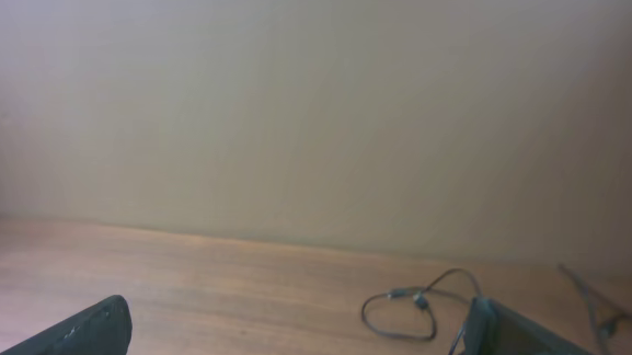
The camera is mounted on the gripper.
what is distance of point (512,300) to the camera 53.2 cm
Measure how much further back point (0,134) is relative to point (411,180). 16.7 cm
Guess how far point (139,278) is from the lens. 58.3 cm
